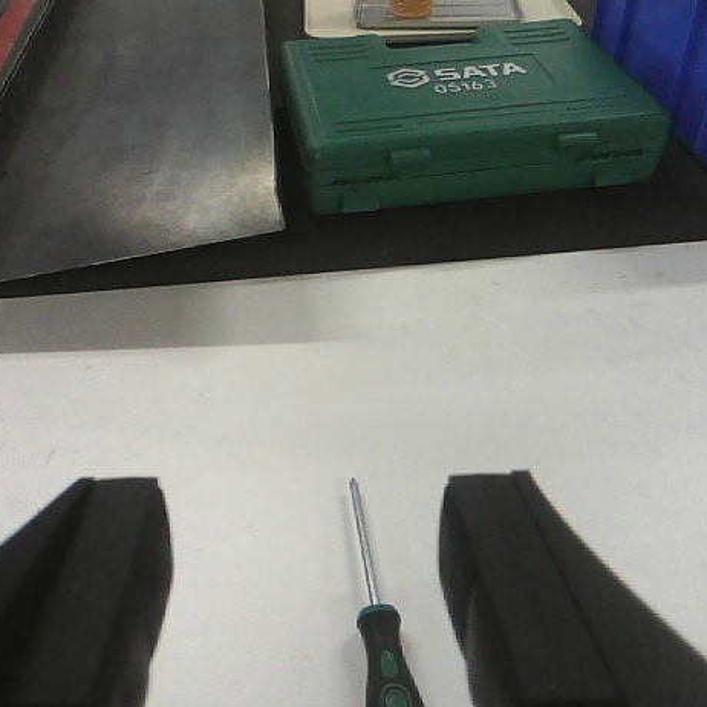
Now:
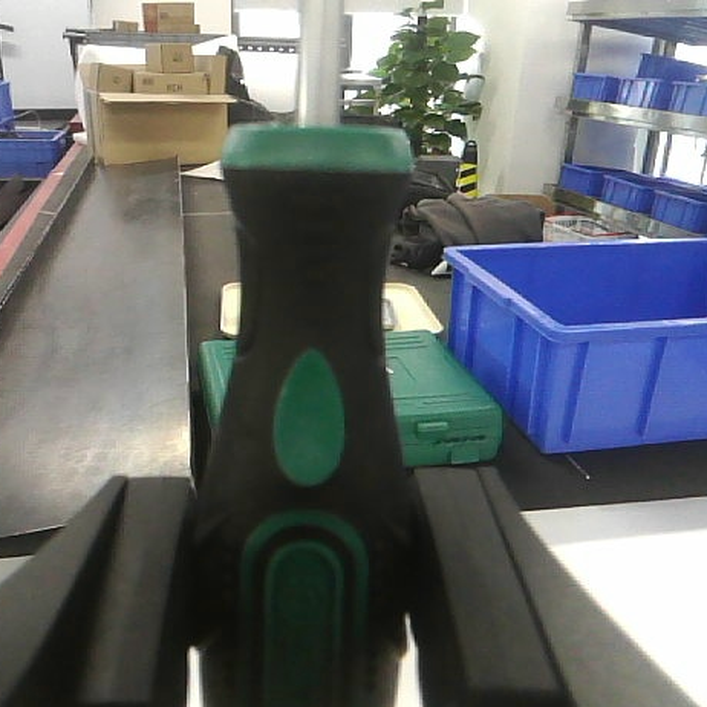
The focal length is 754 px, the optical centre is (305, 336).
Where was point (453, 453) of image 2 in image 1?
[599, 174]
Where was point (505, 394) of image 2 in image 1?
[670, 99]
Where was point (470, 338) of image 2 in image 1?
[624, 33]
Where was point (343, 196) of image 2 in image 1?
moved
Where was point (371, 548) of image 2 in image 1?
moved
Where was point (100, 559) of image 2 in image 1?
on the gripper
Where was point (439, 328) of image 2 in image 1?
[579, 21]
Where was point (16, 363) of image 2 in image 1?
[70, 76]
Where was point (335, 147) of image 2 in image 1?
out of view
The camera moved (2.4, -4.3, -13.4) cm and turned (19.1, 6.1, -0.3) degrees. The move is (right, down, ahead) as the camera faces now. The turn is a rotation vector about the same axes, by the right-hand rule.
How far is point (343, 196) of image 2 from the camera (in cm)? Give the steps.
Match in image 1: it moved, so can't triangulate
Depth ~ 9.6 cm
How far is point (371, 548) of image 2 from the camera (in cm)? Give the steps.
Match in image 1: it moved, so can't triangulate
Depth ~ 9.9 cm
